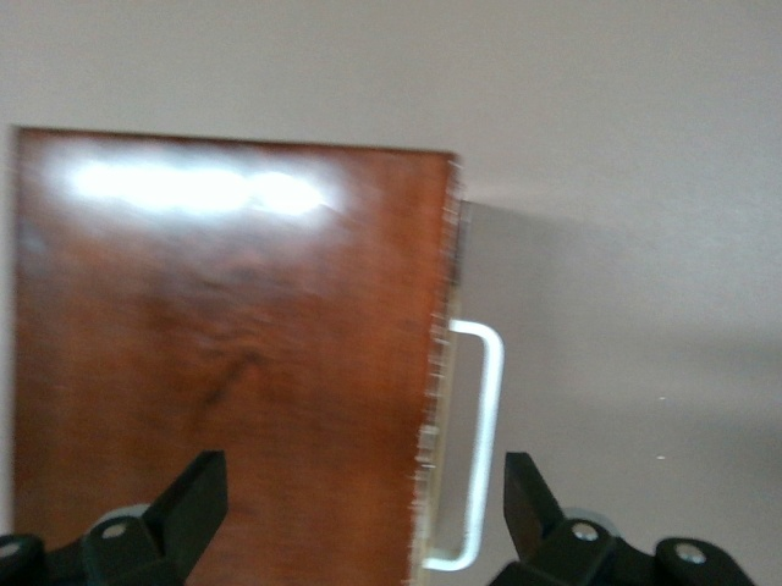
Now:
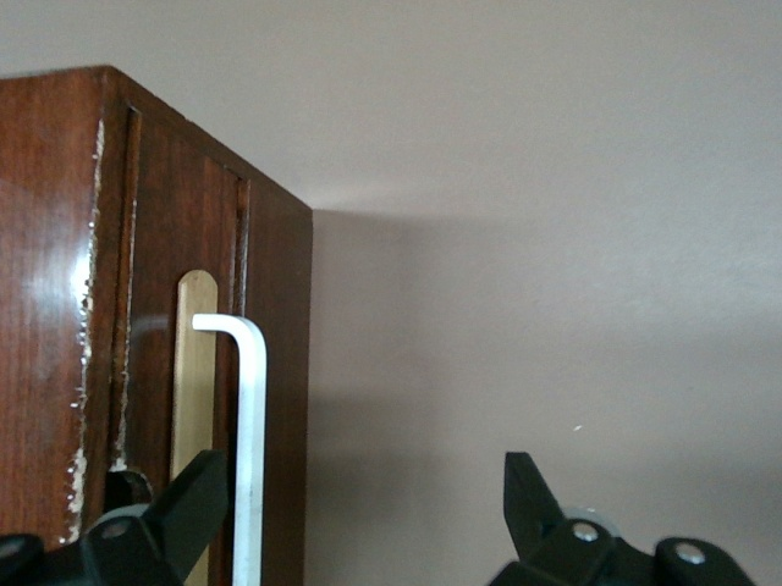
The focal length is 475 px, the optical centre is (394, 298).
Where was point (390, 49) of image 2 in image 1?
[551, 65]
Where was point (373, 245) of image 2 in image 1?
[517, 240]
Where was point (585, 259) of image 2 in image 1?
[690, 272]
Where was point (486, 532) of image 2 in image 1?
[581, 465]
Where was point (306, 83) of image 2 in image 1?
[470, 86]
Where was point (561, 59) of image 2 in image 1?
[702, 99]
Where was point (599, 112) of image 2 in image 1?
[724, 152]
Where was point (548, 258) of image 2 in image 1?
[660, 267]
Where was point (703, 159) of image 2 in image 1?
out of view
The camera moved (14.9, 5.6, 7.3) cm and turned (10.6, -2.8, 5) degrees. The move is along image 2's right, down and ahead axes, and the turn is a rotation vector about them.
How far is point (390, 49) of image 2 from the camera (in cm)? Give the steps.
Match in image 1: (551, 65)
Lens distortion: small
Corrected for the turn = (551, 65) rotated by (-10.6, 2.8, -5) degrees = (549, 151)
Shift in x = 549 - 390 = 159 px
Pixels from centre = 549 - 394 = 155 px
Depth = (focal length · move right - pixels from centre · move ahead) / shift = (475 · 14.9 - 155 · 7.3) / 159 = (7077.5 - 1131.5) / 159 = 5946 / 159 = 37.4 cm
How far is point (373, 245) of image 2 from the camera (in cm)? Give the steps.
Match in image 1: (517, 240)
Lens distortion: small
Corrected for the turn = (517, 240) rotated by (-10.6, 2.8, -5) degrees = (539, 316)
Shift in x = 539 - 373 = 166 px
Pixels from centre = 539 - 394 = 145 px
Depth = (focal length · move right - pixels from centre · move ahead) / shift = (475 · 14.9 - 145 · 7.3) / 166 = (7077.5 - 1058.5) / 166 = 6019 / 166 = 36.3 cm
